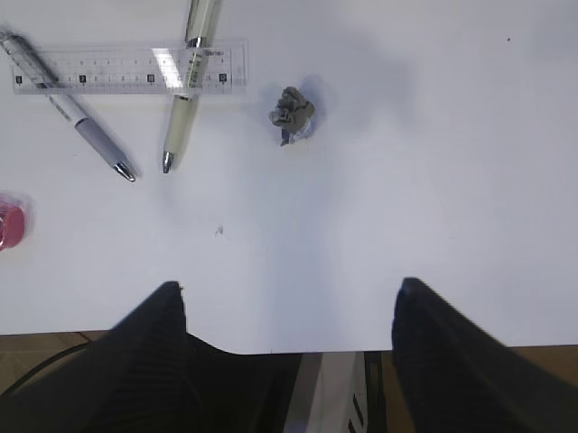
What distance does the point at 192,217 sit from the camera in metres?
0.323

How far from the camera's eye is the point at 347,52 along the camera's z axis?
285mm

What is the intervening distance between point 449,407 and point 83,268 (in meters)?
0.324

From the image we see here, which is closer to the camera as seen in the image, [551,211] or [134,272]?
[551,211]

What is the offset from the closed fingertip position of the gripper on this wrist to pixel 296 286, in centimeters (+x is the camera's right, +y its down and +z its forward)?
(0.5, 3.7, 19.8)

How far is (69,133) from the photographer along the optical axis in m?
0.329

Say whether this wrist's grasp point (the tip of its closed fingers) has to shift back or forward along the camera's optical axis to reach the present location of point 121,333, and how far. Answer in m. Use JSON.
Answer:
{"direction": "back", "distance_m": 0.031}

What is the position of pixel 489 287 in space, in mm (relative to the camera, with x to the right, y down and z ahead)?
(131, 58, 295)

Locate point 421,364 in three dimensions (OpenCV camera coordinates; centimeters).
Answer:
(2.9, 3.7, 9.9)

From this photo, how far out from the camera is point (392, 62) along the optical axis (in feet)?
0.922

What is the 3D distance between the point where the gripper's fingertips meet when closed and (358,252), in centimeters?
19.2

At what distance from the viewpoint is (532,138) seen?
0.274 m

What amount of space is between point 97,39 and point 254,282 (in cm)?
20.4

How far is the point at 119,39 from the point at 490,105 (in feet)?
0.819

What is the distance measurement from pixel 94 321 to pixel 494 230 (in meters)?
0.304

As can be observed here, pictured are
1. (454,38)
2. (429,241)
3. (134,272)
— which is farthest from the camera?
(134,272)

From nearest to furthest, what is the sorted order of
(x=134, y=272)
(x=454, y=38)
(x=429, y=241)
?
(x=454, y=38)
(x=429, y=241)
(x=134, y=272)

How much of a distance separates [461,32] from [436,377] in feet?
0.782

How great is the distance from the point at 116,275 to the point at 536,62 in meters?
0.324

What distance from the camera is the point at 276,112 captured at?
0.904 ft

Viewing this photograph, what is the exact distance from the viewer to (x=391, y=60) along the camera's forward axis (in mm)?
281

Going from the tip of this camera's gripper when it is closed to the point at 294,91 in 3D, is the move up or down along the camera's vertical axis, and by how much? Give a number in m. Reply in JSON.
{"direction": "up", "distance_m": 0.093}

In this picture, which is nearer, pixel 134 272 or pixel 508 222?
pixel 508 222

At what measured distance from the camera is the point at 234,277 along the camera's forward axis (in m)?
0.326

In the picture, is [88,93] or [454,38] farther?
[88,93]

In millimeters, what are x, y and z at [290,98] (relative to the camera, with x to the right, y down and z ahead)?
(0, -63, 275)

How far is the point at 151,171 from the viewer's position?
0.323m
